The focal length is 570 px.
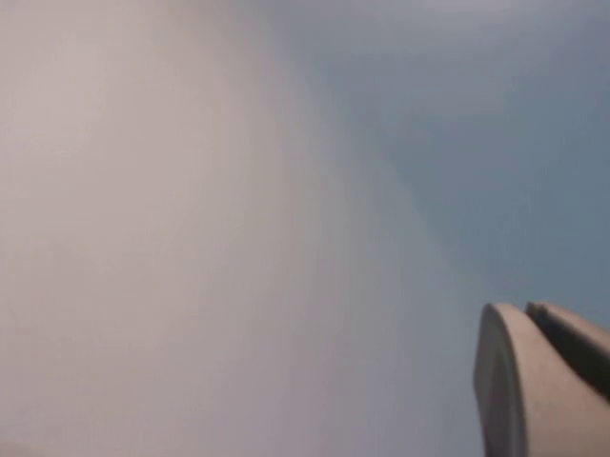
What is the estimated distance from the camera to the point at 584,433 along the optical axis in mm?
74

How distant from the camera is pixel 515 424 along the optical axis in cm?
7.9

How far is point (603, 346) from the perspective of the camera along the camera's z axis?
0.311 feet

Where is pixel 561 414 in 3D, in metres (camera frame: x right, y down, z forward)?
(0.036, 0.024, 0.078)

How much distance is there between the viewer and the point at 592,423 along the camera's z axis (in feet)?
0.254

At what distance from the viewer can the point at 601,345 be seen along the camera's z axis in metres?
0.095

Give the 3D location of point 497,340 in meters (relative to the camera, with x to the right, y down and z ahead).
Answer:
(0.034, 0.018, 0.097)

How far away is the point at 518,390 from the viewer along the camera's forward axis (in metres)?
0.085

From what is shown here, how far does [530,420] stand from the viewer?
77 mm

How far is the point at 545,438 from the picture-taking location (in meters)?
0.073

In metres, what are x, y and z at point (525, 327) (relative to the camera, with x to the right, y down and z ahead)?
(0.040, 0.016, 0.102)

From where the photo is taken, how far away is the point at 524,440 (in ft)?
0.240

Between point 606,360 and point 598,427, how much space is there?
0.059 ft
